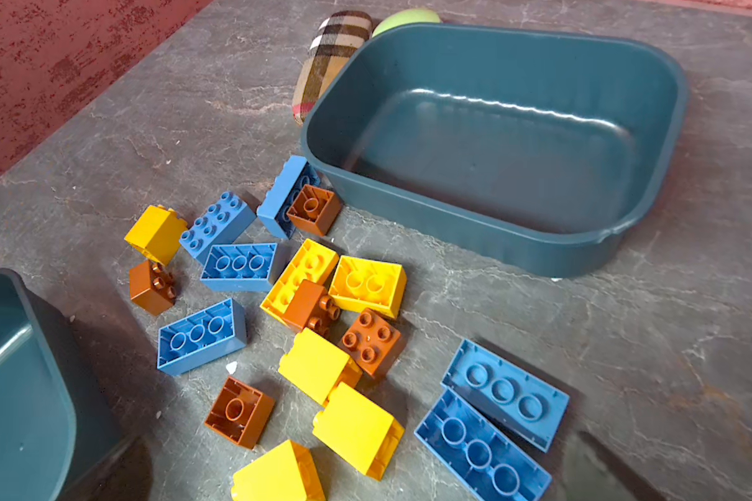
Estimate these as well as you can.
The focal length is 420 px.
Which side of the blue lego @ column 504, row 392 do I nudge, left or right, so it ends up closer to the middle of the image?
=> right
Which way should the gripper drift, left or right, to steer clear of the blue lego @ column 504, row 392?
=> left
